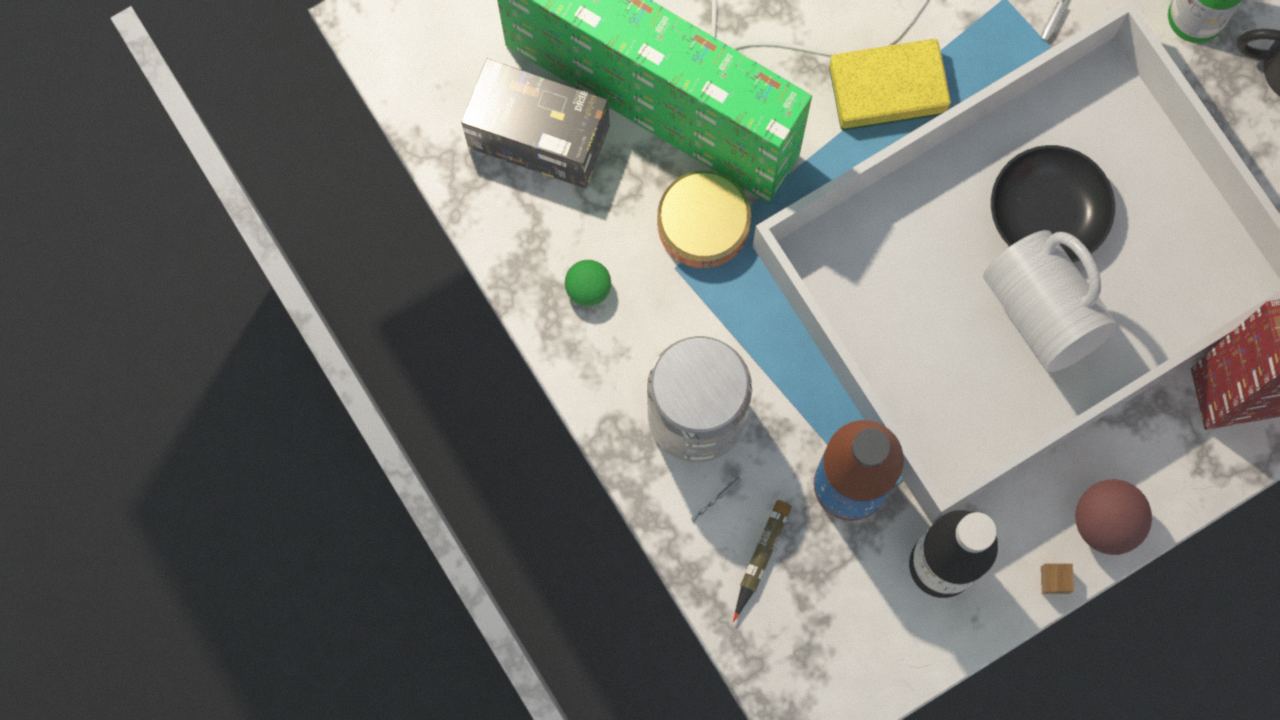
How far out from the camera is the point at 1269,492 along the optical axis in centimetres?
286.9

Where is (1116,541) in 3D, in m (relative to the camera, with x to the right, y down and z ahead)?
(0.415, 0.158, 2.053)

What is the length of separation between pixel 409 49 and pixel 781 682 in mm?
679

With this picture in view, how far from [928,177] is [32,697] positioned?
132.1 cm

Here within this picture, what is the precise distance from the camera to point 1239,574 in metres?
2.85

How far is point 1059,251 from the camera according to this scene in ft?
6.81

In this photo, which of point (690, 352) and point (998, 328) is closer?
point (690, 352)

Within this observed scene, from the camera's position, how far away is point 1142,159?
7.135ft

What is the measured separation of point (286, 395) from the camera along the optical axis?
290.0cm

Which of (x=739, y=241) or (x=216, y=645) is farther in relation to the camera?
(x=216, y=645)

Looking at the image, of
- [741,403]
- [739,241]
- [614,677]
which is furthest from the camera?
[614,677]

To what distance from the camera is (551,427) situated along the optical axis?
9.483ft

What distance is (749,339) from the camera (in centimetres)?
214.6

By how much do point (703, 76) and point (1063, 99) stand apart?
1.255ft

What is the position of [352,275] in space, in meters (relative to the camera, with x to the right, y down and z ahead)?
(-0.357, -0.105, 2.930)

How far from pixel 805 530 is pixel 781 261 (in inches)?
9.55

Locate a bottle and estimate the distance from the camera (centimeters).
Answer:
(858, 470), 194.3 centimeters

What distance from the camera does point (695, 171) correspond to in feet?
7.04
